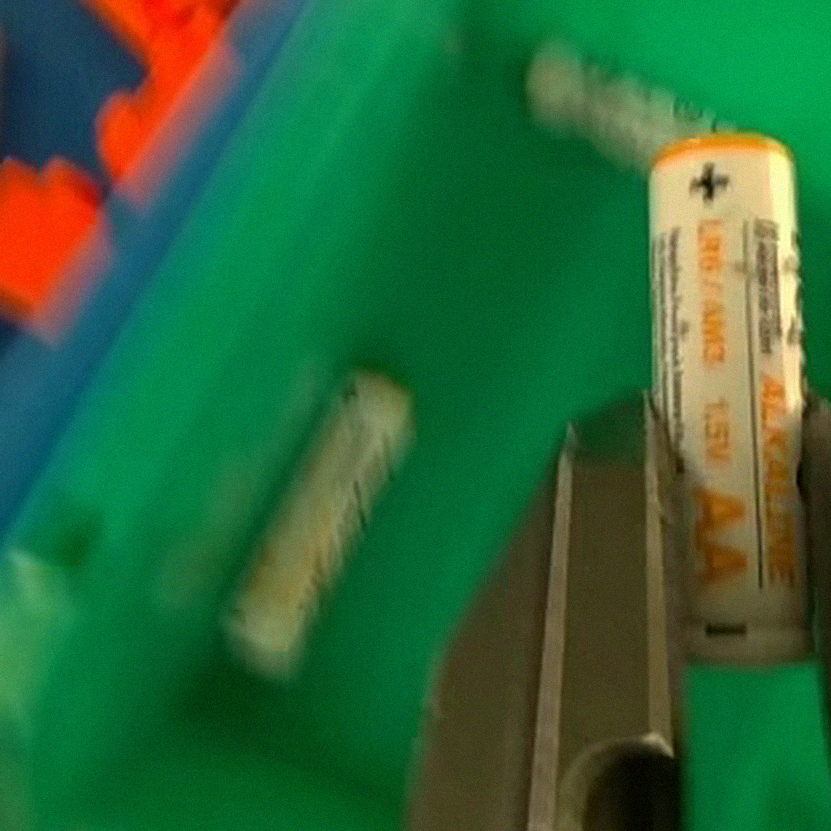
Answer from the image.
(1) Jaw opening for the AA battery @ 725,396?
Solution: around 13 millimetres
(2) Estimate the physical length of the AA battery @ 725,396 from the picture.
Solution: around 48 millimetres
